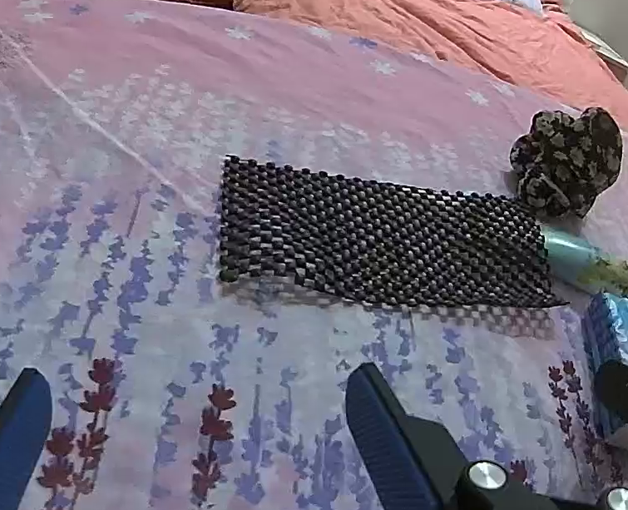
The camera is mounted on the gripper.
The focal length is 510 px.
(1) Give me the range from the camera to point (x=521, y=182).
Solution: 10.4 inches
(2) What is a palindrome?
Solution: A palindrome is a word or phrase that reads the same forwards and backwards, such as "level".
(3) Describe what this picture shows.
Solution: A dark mesh mat lies on a pink and white flowered sheet, with a dark flowered cloth item, a pale blue tube and a blue packet to its right, and gripper fingers at the bottom.
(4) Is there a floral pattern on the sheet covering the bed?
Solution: Yes, there is.
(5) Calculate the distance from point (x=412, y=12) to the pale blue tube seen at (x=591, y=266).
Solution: 54.3 inches
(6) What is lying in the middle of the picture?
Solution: A dark, open-weave mesh mat
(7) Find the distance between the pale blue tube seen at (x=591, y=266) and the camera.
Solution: 9.2 inches
